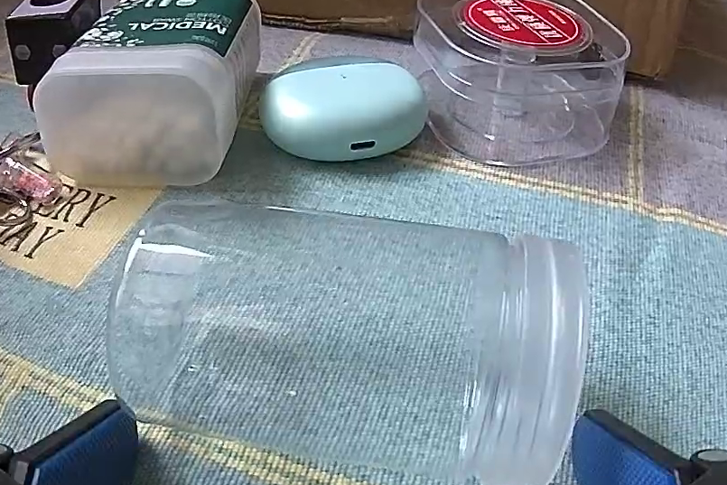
required jaw opening for the mint earbud case near (341,108) (inches) ... 2.2
distance camera to the red label near (524,23) (inches) ... 8.9
sensor-to-mint earbud case near (341,108) distance (inches) ... 8.5
